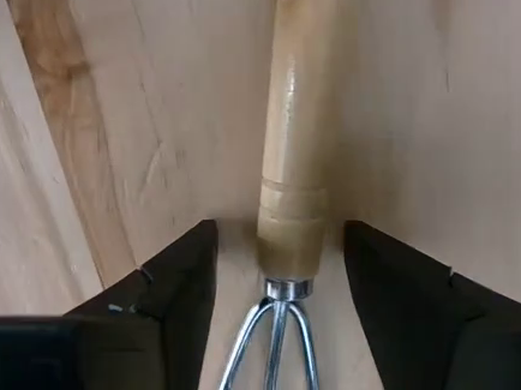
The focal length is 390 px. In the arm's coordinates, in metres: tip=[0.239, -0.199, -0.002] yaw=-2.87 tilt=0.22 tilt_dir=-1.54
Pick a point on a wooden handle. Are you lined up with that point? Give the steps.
Wooden handle: at (316, 1)
Spot straight below the gripper: (281, 245)
Offset right in the image ≈ 0.005 m
Offset up in the image ≈ 0.060 m
Image right, in the arm's axes = (cos(yaw), sin(yaw)) = (cos(-2.87), sin(-2.87)) = (-0.963, -0.268)
Image up, in the arm's axes = (-sin(yaw), cos(yaw)) = (0.268, -0.963)
Move = offset right × image right + offset up × image up = 0.005 × (-0.963, -0.268) + 0.060 × (0.268, -0.963) = (0.011, -0.059) m
Target = tip + move = (0.239, -0.199) + (0.011, -0.059) = (0.250, -0.258) m
Length of the move = √(0.011² + (-0.059)²) = 0.060 m
Lined up (within 0.02 m)? 0.060 ≥ 0.02, so no
